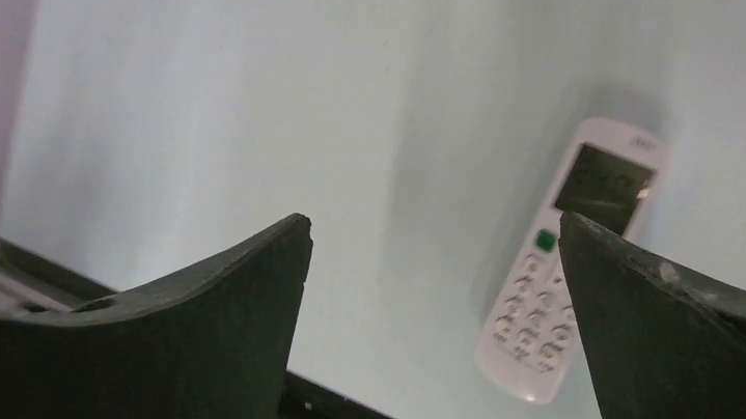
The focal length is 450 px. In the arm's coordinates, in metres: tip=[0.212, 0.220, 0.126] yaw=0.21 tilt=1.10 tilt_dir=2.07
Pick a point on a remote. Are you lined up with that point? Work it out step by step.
Remote: pixel (602, 188)
Where the gripper would land if lowered vertically: (533, 227)
Gap right in the image: about 0.040 m
Gap up in the image: about 0.018 m
Image right, in the arm's axes = (cos(yaw), sin(yaw)) = (cos(0.21), sin(0.21)) = (0.978, 0.208)
Image up, in the arm's axes = (-sin(yaw), cos(yaw)) = (-0.208, 0.978)
Move = gap right * image right + gap up * image up = 0.040 * (0.978, 0.208) + 0.018 * (-0.208, 0.978) = (0.035, 0.026) m
Target = tip + move = (0.212, 0.220) + (0.035, 0.026) = (0.247, 0.246) m
Length of the move = sqrt(0.035^2 + 0.026^2) = 0.044 m
Lined up (within 0.02 m)? 0.044 >= 0.02, so no
